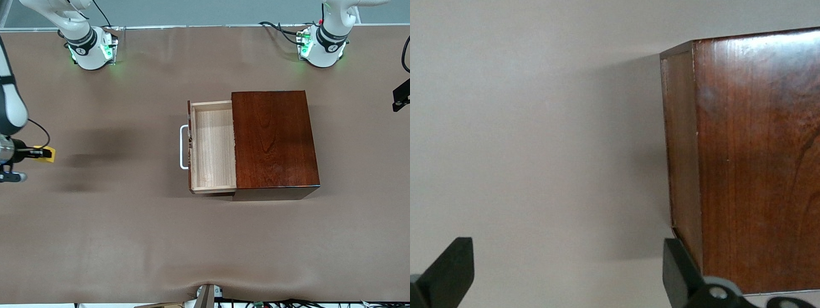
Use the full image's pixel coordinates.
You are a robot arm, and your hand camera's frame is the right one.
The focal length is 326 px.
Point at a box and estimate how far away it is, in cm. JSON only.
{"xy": [769, 155], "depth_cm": 40.4}
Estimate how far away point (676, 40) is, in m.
0.589
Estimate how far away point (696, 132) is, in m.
0.404
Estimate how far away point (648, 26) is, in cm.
58.7
